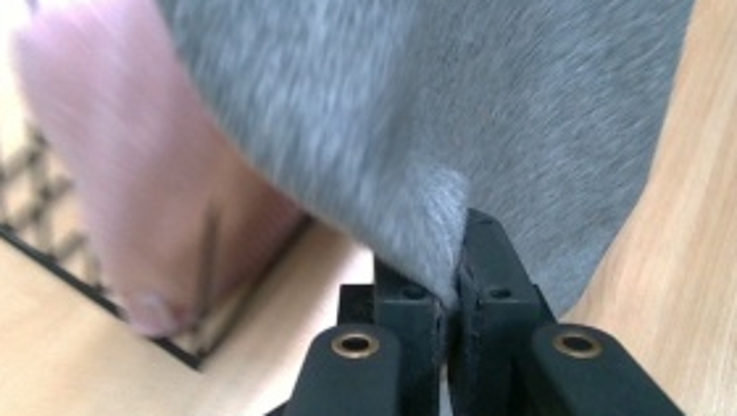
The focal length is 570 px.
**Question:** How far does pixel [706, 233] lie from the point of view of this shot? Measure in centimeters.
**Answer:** 30.2 centimeters.

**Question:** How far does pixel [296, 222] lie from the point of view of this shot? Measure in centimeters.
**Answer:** 28.8 centimeters.

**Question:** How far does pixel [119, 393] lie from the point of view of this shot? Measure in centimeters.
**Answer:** 25.4 centimeters.

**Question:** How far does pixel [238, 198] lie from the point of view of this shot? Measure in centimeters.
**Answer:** 21.2 centimeters.

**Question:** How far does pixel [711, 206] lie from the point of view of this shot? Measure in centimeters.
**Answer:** 31.1 centimeters.

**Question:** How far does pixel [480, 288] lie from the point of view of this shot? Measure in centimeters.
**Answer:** 8.0 centimeters.

